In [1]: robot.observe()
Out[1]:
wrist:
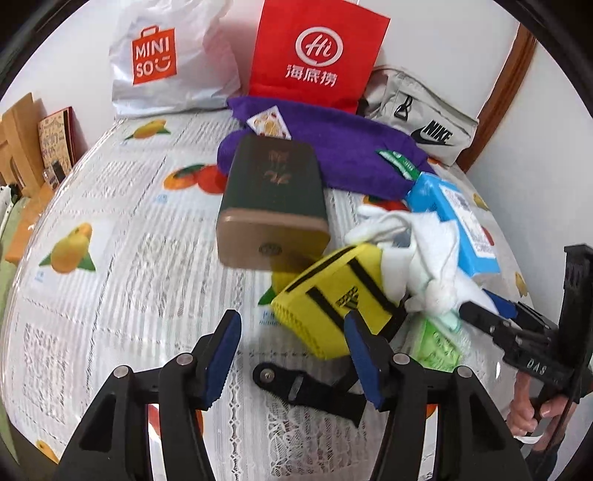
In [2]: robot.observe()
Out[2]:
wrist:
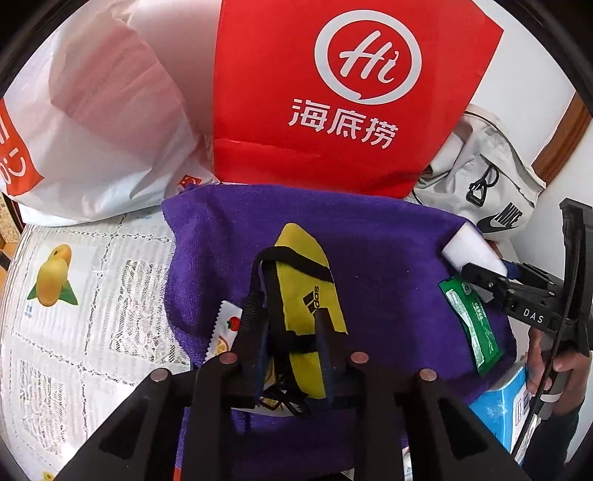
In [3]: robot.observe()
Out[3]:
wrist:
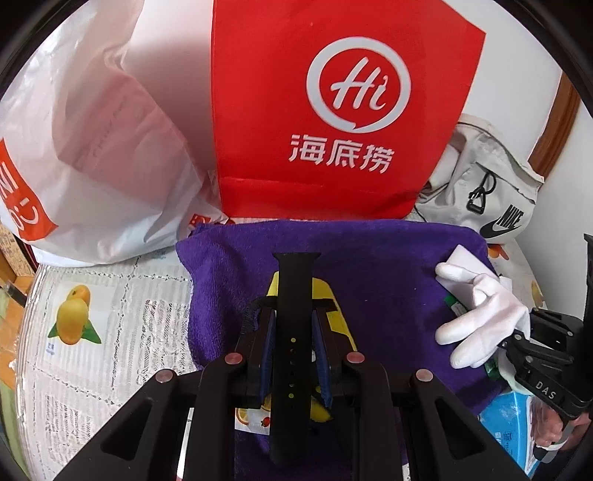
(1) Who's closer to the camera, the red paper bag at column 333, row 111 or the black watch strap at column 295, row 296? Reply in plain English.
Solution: Should be the black watch strap.
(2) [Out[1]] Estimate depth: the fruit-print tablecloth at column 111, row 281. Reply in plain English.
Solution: 15 cm from the camera.
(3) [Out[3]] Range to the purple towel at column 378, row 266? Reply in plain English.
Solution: The purple towel at column 378, row 266 sits about 22 cm away.
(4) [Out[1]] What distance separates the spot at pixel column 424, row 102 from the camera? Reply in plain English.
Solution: Roughly 35 cm.
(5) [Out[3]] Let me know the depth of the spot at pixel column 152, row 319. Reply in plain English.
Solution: I'd say 16 cm.
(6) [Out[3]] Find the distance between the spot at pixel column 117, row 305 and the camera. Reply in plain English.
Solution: About 16 cm from the camera.
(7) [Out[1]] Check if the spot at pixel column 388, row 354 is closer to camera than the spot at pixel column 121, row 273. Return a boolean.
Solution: True
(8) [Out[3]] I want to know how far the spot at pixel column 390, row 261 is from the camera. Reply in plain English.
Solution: Depth: 23 cm.
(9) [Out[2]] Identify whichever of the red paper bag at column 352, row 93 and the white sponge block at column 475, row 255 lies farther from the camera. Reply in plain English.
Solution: My answer is the white sponge block.
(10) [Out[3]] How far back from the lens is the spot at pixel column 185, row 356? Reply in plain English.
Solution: Roughly 15 cm.
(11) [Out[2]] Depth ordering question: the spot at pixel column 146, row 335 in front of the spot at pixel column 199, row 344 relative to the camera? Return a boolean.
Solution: False
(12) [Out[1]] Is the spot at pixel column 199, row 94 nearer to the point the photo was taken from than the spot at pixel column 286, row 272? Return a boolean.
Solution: False
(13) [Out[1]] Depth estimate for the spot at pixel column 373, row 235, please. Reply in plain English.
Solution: It's roughly 20 cm from the lens.
